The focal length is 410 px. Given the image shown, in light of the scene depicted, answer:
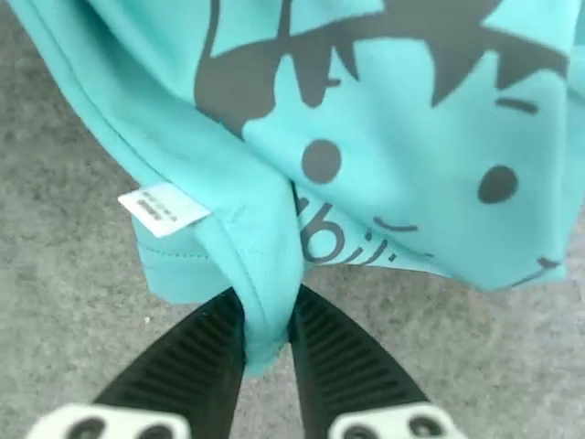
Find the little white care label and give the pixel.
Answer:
[164,208]

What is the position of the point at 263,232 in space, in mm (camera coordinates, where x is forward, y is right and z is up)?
(116, -11, -4)

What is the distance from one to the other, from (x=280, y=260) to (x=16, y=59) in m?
0.109

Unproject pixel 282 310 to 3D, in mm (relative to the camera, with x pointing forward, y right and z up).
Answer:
(121, -5, -27)

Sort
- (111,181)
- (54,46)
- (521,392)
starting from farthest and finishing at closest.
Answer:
(521,392) → (111,181) → (54,46)

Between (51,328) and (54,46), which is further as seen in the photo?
(51,328)

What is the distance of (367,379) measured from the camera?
0.293ft

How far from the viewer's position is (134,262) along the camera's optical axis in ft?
0.544

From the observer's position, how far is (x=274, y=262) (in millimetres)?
118

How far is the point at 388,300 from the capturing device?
0.593 ft

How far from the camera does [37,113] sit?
141 mm

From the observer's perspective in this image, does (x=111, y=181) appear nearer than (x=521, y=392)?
Yes

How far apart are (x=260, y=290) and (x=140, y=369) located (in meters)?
0.039

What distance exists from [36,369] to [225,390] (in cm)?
14.0

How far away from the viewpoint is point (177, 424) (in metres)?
0.072

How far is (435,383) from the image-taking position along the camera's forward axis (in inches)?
7.93

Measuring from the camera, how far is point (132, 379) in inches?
3.35

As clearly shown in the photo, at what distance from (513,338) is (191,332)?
15.8cm
